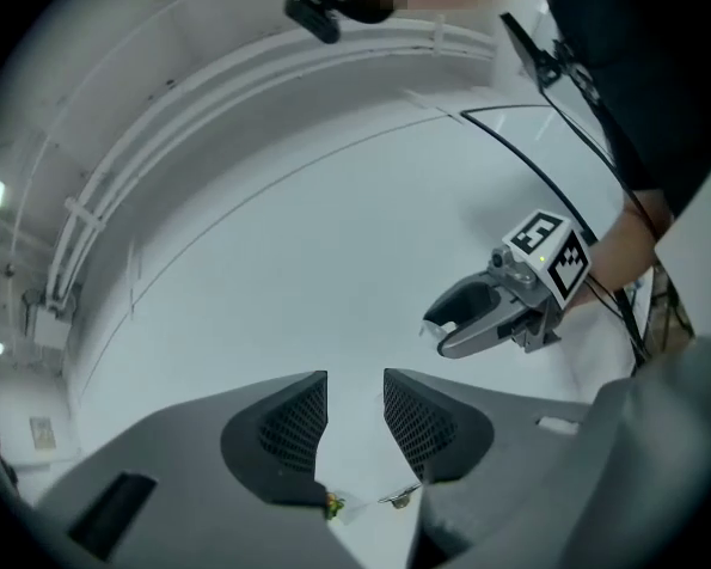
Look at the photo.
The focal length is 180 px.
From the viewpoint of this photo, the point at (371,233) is 67 cm away.
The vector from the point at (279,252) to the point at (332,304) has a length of 31 cm.
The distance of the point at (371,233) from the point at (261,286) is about 47 cm.
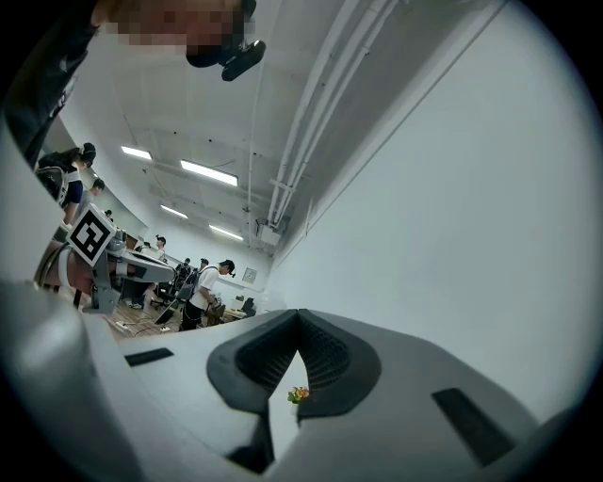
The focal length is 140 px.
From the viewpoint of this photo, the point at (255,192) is 322 cm away.
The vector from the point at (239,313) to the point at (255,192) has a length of 282 cm.
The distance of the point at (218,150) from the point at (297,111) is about 220 cm.
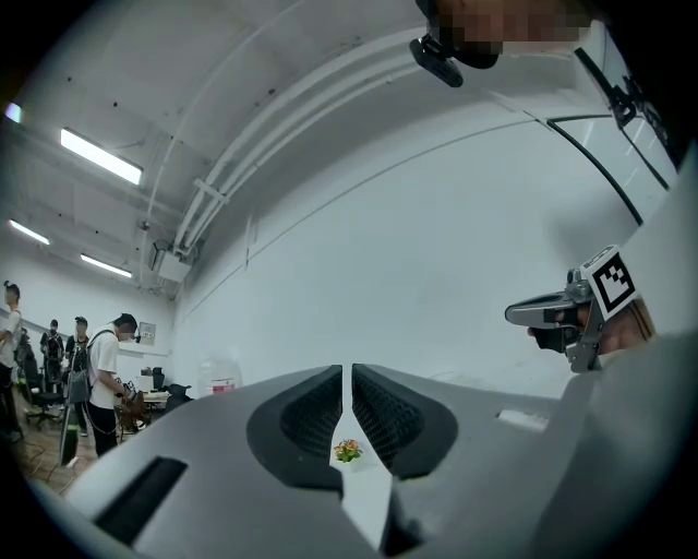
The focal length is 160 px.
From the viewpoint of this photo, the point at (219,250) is 186 cm away.
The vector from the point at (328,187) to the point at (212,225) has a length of 250 cm.
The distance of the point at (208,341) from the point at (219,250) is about 117 cm.
